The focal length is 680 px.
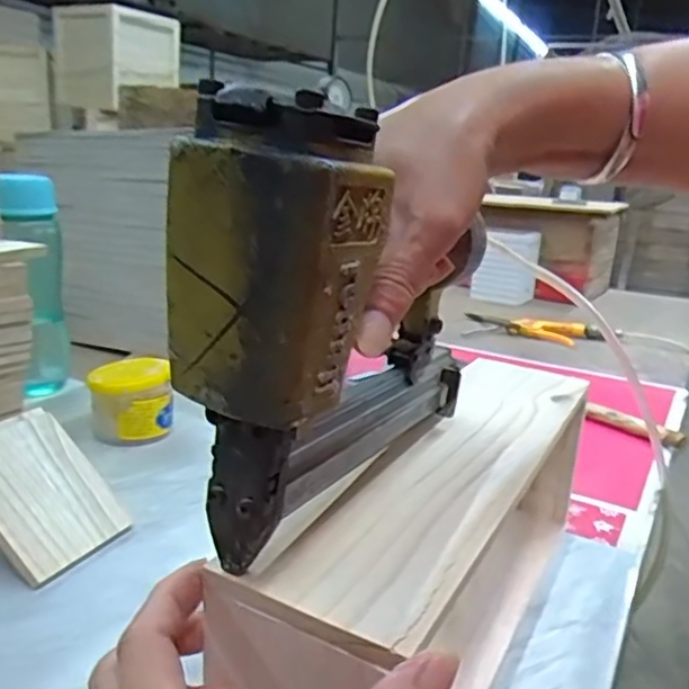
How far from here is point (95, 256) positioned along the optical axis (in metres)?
0.96

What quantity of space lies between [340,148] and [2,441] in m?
0.39

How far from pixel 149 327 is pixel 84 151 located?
0.860 ft

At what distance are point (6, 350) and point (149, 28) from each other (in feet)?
7.46

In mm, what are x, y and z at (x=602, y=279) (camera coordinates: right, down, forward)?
(576, -144, 1514)

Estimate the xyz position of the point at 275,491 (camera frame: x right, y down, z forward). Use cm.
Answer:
(-2.5, 5.3, 24.6)

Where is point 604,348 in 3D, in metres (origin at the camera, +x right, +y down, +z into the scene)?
(0.430, 0.006, 1.127)

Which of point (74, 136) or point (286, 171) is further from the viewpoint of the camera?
point (74, 136)

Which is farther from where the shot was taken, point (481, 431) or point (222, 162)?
point (481, 431)

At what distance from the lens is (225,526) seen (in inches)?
9.92

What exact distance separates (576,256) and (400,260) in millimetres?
1271

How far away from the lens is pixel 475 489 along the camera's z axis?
1.117 feet

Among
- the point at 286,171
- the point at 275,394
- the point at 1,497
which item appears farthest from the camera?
the point at 1,497

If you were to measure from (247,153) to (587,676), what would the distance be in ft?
1.18

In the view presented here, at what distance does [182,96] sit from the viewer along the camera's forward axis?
1438 mm

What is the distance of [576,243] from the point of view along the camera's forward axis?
1.43 m

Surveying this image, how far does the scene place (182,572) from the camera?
0.26 m

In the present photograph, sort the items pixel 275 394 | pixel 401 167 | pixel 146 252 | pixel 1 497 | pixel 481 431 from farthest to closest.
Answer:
1. pixel 146 252
2. pixel 1 497
3. pixel 481 431
4. pixel 401 167
5. pixel 275 394

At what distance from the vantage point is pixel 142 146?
87.0cm

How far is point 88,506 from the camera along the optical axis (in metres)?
0.49

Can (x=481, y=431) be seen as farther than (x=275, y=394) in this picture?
Yes

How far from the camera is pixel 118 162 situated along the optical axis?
2.982ft

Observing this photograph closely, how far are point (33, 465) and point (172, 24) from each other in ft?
7.70
